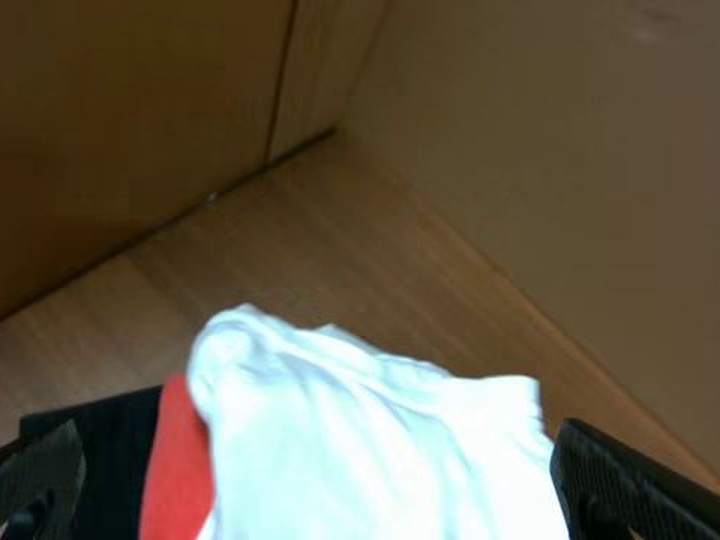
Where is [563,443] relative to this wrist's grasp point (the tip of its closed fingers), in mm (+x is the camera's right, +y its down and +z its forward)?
(47, -1, 1)

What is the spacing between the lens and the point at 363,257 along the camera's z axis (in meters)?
0.47

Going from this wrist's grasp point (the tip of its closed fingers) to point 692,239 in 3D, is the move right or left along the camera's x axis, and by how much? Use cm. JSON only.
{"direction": "right", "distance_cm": 24.9}

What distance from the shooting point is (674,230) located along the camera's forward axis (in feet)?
1.23

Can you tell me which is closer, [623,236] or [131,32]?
[131,32]

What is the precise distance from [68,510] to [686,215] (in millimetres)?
409

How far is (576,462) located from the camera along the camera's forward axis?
90 millimetres

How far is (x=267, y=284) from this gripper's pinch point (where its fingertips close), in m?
0.34

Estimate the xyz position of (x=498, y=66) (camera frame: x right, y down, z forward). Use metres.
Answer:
(0.109, -0.162, 0.395)

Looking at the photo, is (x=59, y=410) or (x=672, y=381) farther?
(x=672, y=381)

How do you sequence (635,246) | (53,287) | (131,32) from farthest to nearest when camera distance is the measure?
(635,246) > (53,287) > (131,32)

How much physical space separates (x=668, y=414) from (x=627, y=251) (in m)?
0.18

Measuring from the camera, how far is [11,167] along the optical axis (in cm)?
26.0

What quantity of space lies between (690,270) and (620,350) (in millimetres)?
113

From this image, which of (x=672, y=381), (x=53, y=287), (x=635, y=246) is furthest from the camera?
(x=672, y=381)

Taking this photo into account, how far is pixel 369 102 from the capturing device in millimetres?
505

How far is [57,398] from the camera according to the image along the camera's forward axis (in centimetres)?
32.5

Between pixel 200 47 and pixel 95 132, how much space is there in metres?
0.09

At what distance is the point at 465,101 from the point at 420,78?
49 mm

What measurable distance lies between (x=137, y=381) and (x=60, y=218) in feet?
0.42

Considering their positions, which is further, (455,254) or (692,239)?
(455,254)

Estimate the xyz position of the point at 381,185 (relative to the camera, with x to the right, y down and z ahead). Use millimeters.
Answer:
(22, -91, 527)

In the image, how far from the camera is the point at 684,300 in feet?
1.31

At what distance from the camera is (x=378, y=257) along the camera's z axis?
0.48 metres

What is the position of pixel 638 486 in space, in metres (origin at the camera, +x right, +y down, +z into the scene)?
(0.041, 0.032, 0.074)

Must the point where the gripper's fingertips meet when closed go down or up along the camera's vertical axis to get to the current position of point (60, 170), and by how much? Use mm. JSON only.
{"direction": "up", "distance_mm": 96}

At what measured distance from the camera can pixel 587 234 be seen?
42.5cm
